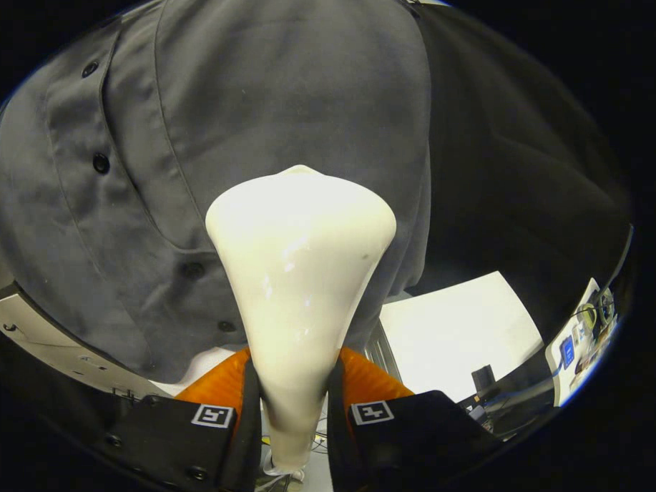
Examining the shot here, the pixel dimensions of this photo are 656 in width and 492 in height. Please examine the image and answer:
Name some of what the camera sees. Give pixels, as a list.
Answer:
- white tabletop (459, 328)
- white garment steamer (298, 271)
- button placket (101, 162)
- grey button-up shirt (231, 114)

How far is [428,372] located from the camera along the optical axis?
0.443 m

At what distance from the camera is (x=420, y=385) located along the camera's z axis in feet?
1.365

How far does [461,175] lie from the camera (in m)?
0.795

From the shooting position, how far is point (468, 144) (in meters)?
0.700

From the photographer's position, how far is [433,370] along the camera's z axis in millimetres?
449

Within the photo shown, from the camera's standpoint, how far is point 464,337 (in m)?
0.522

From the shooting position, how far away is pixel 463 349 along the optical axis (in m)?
0.490
